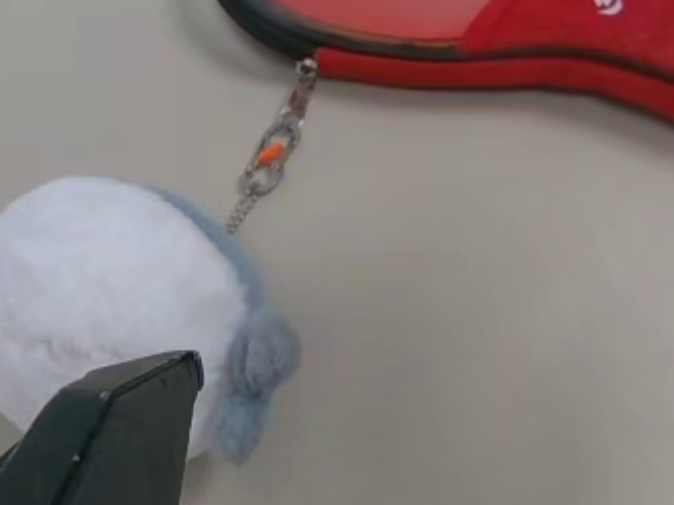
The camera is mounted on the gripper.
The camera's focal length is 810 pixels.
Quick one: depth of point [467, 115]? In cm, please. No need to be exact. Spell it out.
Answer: Twenty-seven centimetres.
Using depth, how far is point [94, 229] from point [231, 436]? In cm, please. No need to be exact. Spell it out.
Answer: Five centimetres.
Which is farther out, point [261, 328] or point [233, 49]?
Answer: Point [233, 49].
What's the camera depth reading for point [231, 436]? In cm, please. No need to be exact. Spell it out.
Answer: Eighteen centimetres.
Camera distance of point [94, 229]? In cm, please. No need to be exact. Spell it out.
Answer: Eighteen centimetres.
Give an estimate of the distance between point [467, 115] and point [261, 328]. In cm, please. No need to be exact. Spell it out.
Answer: Twelve centimetres.
